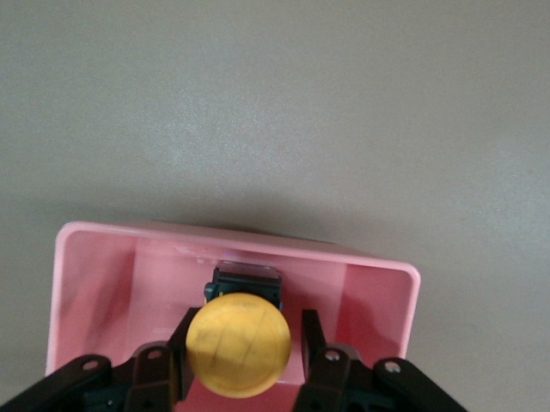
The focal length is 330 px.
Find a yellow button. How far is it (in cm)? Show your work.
Location: (237, 343)
Endpoints: (188, 331), (288, 359)
Apparent size = sqrt((288 - 188)**2 + (359 - 331)**2) = 104 px
Real size ~ 3.9 cm
Distance from the camera = focal length * real size / apparent size = 330 * 3.9 / 104 = 12.4 cm
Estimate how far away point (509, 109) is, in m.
0.211
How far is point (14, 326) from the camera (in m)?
0.192
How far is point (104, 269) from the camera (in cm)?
15.4
